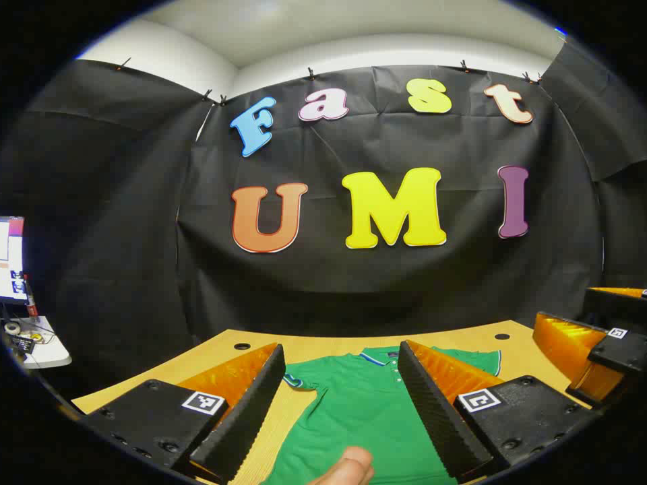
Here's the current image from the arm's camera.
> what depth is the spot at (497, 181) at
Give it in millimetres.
It's 543 mm away.
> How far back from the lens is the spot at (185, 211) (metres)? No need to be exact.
The camera is 0.78 m from the spot at (185, 211).
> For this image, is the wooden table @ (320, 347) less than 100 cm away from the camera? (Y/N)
Y.
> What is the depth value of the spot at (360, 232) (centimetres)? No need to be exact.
It's roughly 68 cm from the lens.
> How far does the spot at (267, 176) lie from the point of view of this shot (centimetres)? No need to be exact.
Close to 76 cm.
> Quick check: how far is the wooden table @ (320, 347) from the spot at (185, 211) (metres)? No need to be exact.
My estimate is 0.79 m.
